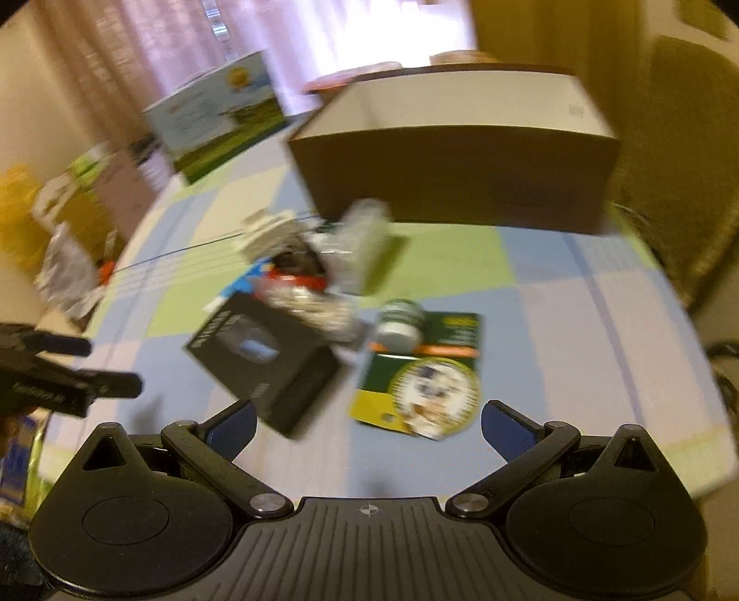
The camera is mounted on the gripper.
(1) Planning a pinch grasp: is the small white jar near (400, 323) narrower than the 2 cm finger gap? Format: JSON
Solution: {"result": false}
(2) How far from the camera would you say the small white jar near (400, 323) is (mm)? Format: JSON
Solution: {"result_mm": 267}
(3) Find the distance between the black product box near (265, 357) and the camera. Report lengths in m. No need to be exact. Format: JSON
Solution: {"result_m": 0.26}
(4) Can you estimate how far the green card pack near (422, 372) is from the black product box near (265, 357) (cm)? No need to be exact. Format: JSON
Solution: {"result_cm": 12}
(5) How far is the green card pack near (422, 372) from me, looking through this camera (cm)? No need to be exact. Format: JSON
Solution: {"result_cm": 27}
